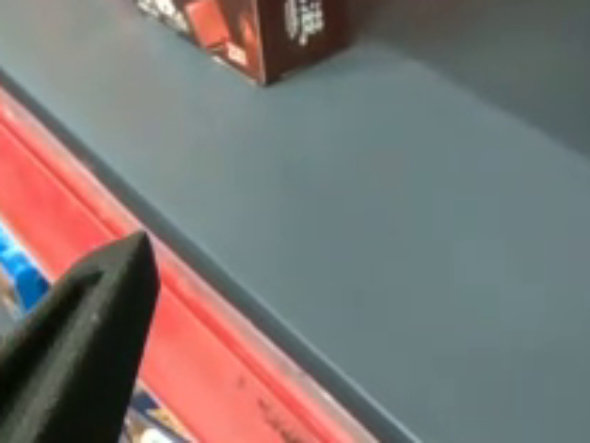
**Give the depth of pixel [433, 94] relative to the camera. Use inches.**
Roughly 14.1 in

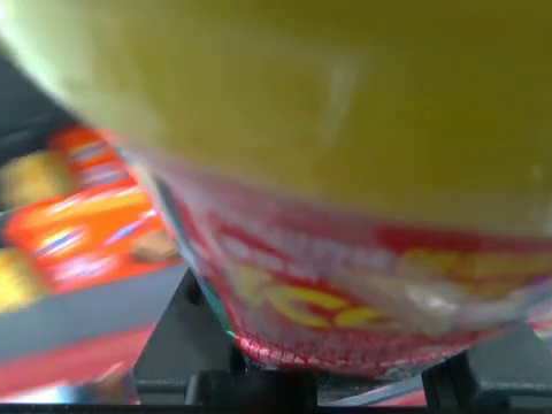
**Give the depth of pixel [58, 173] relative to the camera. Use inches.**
Roughly 20.5 in

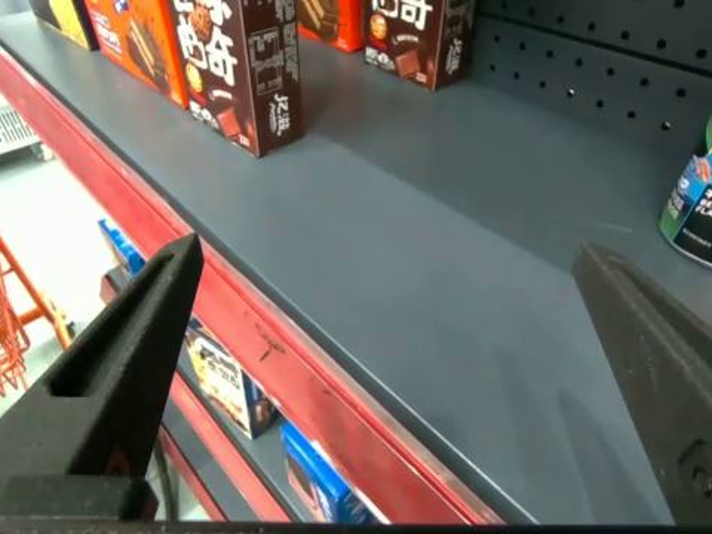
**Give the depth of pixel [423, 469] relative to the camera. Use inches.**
Roughly 8.3 in

